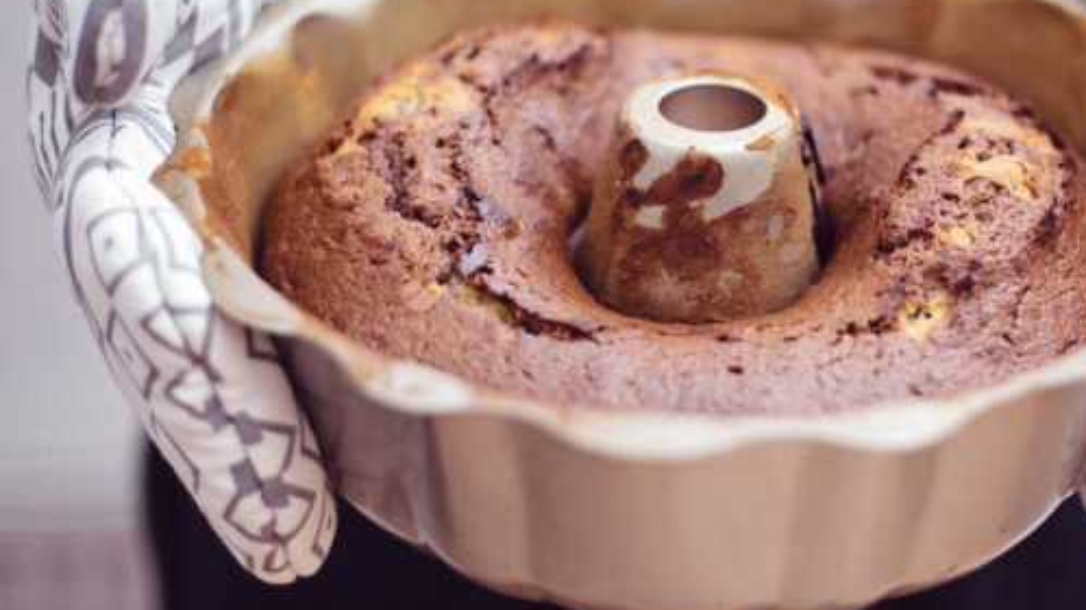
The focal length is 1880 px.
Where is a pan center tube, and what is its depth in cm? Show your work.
Location: (704, 201)
Endpoints: (647, 319), (764, 81)
Size in pixels = √((764 - 647)² + (319 - 81)²) = 265 px
True size ≈ 6.8 cm
Distance from the camera = focal length · true size / size in pixels = 1880 · 6.8 / 265 = 48.2 cm
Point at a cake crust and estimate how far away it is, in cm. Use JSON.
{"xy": [523, 179], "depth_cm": 50.0}
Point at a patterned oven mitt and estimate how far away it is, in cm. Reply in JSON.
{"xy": [105, 129], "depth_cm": 43.8}
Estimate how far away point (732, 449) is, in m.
0.381
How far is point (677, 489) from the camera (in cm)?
39.1
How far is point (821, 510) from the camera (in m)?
0.402
